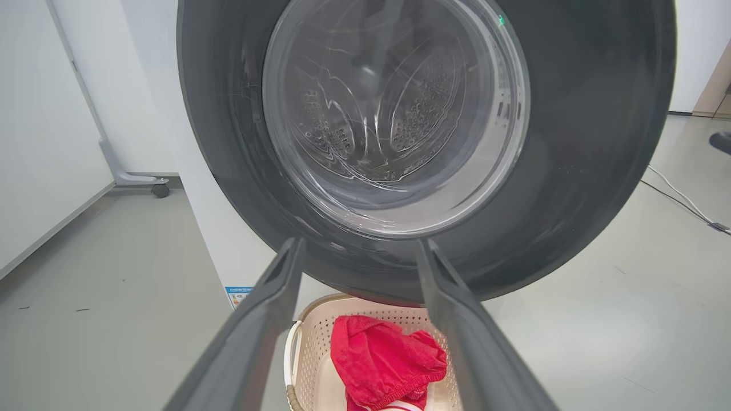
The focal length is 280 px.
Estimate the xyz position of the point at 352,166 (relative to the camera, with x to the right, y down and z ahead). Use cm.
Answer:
(-2.6, -8.9, 45.2)

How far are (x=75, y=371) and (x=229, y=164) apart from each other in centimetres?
56.4

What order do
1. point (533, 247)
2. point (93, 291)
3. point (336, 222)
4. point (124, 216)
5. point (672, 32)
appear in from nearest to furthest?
point (672, 32) < point (533, 247) < point (336, 222) < point (93, 291) < point (124, 216)

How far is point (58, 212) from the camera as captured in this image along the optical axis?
84.1 cm

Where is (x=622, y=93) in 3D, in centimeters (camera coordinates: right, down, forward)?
(20.7, -10.5, 21.8)

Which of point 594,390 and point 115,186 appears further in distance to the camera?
point 115,186

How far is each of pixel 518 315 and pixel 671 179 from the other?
4.802 ft

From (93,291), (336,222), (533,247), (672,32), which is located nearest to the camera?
(672,32)

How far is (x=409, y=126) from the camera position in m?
0.422

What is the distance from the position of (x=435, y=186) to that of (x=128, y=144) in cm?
122.0

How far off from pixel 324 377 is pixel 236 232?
0.997ft

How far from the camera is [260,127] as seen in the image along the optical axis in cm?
38.1

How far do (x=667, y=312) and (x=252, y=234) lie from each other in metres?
1.015

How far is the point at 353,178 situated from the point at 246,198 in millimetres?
167

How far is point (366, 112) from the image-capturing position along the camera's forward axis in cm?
41.1

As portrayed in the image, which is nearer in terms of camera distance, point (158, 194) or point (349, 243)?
point (349, 243)

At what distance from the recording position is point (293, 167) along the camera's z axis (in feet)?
1.390

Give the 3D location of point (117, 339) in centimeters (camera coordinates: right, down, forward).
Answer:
(-54.6, 25.6, 58.2)

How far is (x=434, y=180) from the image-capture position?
1.461 ft

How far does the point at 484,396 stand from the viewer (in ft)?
0.179

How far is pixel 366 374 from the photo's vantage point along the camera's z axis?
401mm

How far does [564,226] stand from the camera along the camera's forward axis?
297mm

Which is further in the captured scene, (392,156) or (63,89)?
(63,89)
